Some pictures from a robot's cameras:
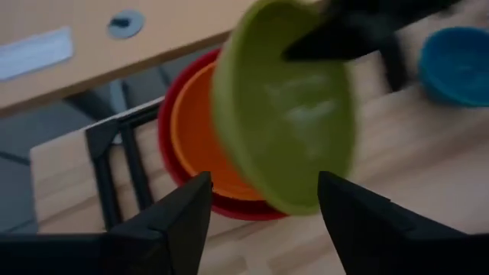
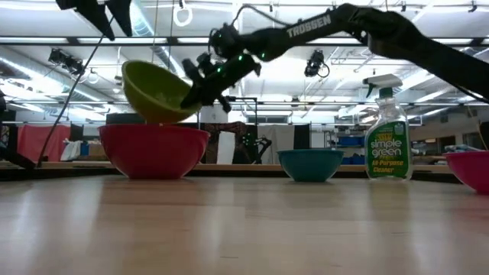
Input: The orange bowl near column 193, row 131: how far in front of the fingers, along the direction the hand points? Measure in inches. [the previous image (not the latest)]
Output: About 9.5 inches, forward only.
